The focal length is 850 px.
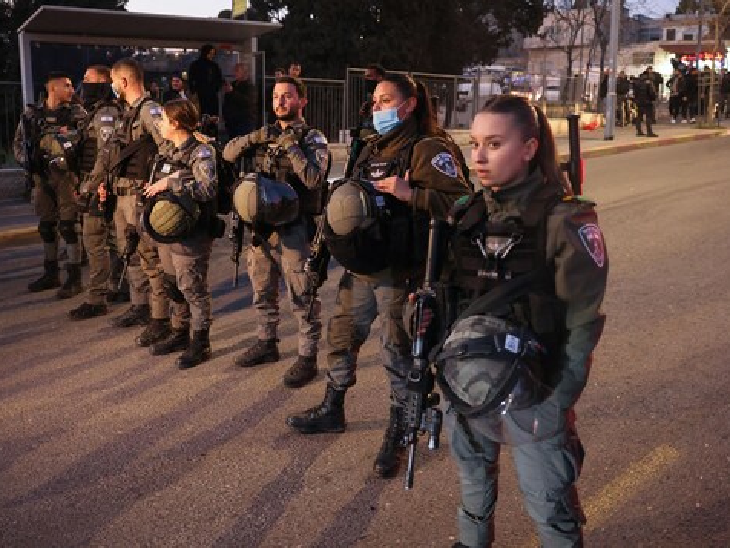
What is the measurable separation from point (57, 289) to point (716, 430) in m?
5.65

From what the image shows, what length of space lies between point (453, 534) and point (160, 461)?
5.09 ft

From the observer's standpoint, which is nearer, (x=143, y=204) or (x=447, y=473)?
(x=447, y=473)

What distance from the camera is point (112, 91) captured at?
691 cm

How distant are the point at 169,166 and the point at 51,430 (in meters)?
1.87

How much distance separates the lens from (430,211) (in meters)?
3.69

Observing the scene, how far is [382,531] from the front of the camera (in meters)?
3.55

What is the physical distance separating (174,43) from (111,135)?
7846 millimetres

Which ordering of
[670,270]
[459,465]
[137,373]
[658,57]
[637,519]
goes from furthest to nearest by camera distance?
[658,57]
[670,270]
[137,373]
[637,519]
[459,465]

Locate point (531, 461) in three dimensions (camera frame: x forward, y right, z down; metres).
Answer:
(2.64, 0.51, 0.58)

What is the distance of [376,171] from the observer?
13.1 feet

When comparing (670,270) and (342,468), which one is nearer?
(342,468)

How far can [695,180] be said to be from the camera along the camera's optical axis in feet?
50.1

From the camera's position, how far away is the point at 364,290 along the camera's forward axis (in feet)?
14.1

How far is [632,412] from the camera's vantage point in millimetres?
4874

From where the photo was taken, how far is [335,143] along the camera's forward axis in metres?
18.3

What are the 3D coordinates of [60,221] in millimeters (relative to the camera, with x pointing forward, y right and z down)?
(7389, -2684, -460)

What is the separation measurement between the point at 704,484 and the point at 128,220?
13.9ft

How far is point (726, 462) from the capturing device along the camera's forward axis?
13.9 feet

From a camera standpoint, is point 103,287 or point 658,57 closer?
point 103,287

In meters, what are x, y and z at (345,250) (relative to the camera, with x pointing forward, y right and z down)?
(3.55, -0.08, -0.10)

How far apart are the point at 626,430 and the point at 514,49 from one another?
70.9 meters

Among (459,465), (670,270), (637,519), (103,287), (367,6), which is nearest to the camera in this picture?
(459,465)
